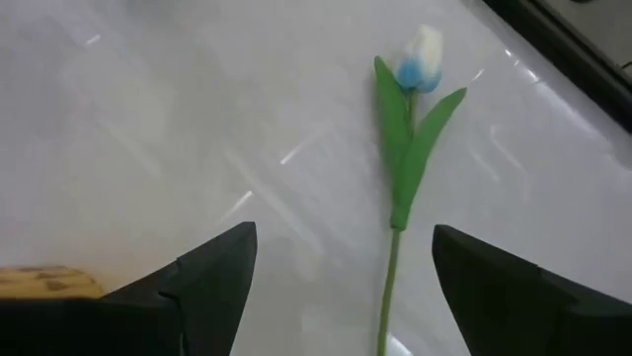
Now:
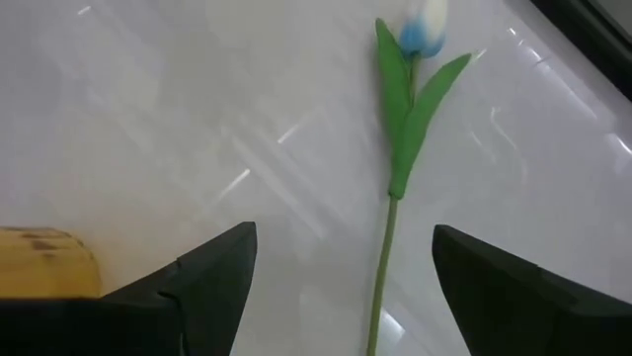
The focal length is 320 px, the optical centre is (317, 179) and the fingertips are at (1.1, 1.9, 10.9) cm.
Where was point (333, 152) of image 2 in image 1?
[334, 180]
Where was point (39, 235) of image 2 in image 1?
[53, 275]
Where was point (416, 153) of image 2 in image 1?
[416, 188]
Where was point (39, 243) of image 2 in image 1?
[53, 284]
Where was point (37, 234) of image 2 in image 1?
[50, 274]
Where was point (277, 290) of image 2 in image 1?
[280, 310]
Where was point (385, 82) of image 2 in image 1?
[385, 116]
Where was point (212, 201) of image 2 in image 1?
[216, 222]
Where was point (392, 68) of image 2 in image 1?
[391, 104]
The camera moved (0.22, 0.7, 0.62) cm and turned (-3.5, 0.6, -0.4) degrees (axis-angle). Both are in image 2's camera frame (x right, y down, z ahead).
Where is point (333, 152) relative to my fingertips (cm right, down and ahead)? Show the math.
In image 1: (334, 180)
Lens distortion: small
With the camera's turn undone = (334, 180) rotated by (3.5, -0.6, 0.4) degrees = (331, 161)
Disparity in y = 161 - 152 = 9 px, too small to triangulate
Depth by eye ~ 19.4 cm
Right of the camera = (x - centre x) * depth / focal length = (333 - 317) * 19.4 / 320 = 1.0 cm
Down from the camera = (y - centre y) * depth / focal length = (152 - 179) * 19.4 / 320 = -1.6 cm
From the fingertips = (right, down, depth) - fingertips = (1.0, -1.6, 19.4) - (1.1, 1.9, 10.9) = (-0.1, -3.5, 8.5) cm
Is that point where the fingertips would close? no
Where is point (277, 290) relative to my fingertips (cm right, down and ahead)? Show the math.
In image 1: (280, 310)
Lens distortion: small
With the camera's turn undone = (280, 310) rotated by (3.5, -0.6, 0.4) degrees = (277, 288)
Disparity in y = 288 - 290 = -2 px, too small to triangulate
Depth by eye ~ 17.5 cm
Right of the camera = (x - centre x) * depth / focal length = (277 - 317) * 17.5 / 320 = -2.2 cm
Down from the camera = (y - centre y) * depth / focal length = (290 - 179) * 17.5 / 320 = 6.1 cm
From the fingertips = (right, down, depth) - fingertips = (-2.2, 6.1, 17.5) - (1.1, 1.9, 10.9) = (-3.3, 4.2, 6.6) cm
Is that point where the fingertips would close? no
